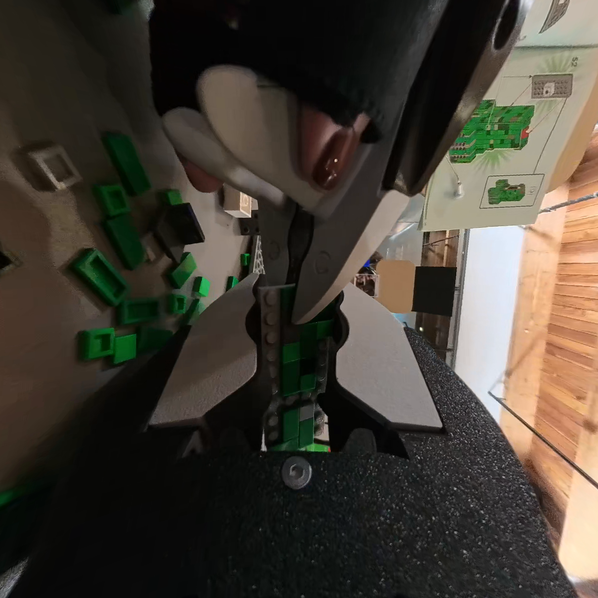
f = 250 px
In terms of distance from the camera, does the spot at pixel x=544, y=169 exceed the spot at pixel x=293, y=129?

yes

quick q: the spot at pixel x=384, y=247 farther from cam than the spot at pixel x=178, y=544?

yes

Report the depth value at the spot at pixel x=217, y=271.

5.5 inches

